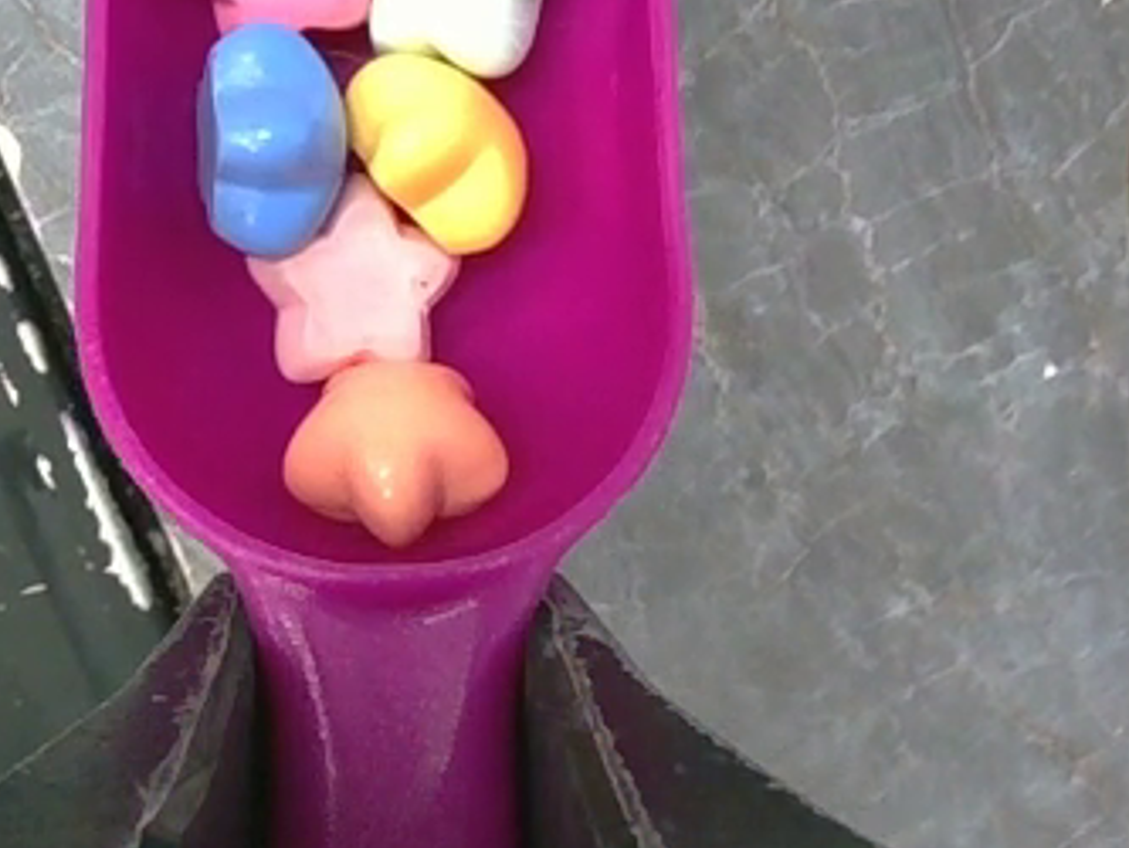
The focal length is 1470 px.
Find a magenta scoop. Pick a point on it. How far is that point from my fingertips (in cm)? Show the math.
Where the fingertips would meet: pixel (397, 601), depth ≈ 15.0 cm
Magenta scoop: pixel (578, 262), depth ≈ 15.0 cm
Ahead = object depth − fingertip depth = 15.0 − 15.0 = 0.0 cm
Right of the fingertips ≈ 1.8 cm
Down from the fingertips ≈ -3.4 cm
Total distance = √(ahead² + right² + down²) = √(0.0² + 1.8² + (-3.4)²) = 3.8 cm
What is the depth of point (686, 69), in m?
0.298
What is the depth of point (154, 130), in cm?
14.9
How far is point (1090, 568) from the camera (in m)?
0.334
